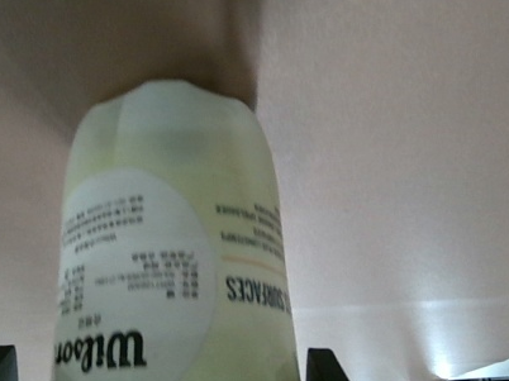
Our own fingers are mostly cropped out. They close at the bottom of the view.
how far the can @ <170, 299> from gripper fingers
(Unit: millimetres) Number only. 53
